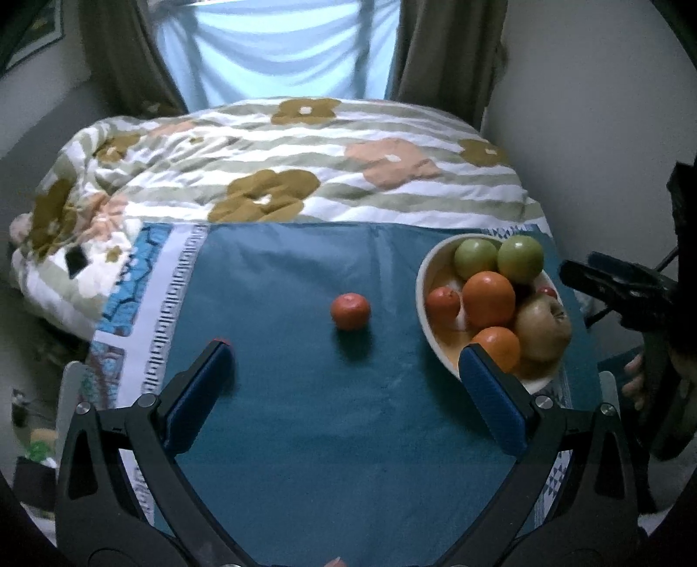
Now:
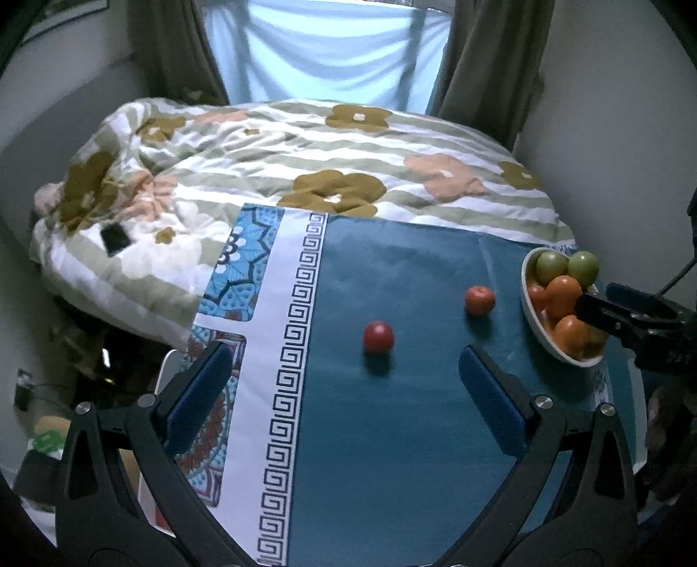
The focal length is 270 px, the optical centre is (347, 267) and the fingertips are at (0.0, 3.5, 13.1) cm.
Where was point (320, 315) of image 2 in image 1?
[181, 330]
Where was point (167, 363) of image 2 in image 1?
[69, 373]
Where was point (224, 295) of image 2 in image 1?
[115, 313]
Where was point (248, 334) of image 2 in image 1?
[127, 348]
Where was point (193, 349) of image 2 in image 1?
[93, 361]
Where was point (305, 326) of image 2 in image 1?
[166, 341]
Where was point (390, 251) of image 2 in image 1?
[263, 257]
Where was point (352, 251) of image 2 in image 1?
[223, 262]
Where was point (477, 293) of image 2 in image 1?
[343, 304]
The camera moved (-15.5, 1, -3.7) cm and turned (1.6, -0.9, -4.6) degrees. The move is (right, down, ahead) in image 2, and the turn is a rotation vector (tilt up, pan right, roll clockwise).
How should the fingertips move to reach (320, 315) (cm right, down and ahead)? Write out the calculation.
Same point in image 1: (181, 330)
Lens distortion: too large to triangulate
Depth by eye ≈ 28.4 cm
Right of the camera = (x - centre x) · depth / focal length = (320 - 347) · 28.4 / 270 = -2.8 cm
Down from the camera = (y - centre y) · depth / focal length = (315 - 267) · 28.4 / 270 = 5.0 cm
From the fingertips = (right, down, depth) - fingertips = (-2.8, 5.0, 28.4) - (0.0, 3.5, 13.1) = (-2.8, 1.5, 15.3) cm
Is that point where the fingertips would close? no
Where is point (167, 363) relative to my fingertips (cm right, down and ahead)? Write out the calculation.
Same point in image 1: (69, 373)
Lens distortion: too large to triangulate
Depth by eye ≈ 19.7 cm
Right of the camera ≈ -16.6 cm
Down from the camera ≈ 8.8 cm
From the fingertips = (right, down, depth) - fingertips = (-16.6, 8.8, 19.7) - (0.0, 3.5, 13.1) = (-16.6, 5.3, 6.6) cm
Is that point where the fingertips would close? no
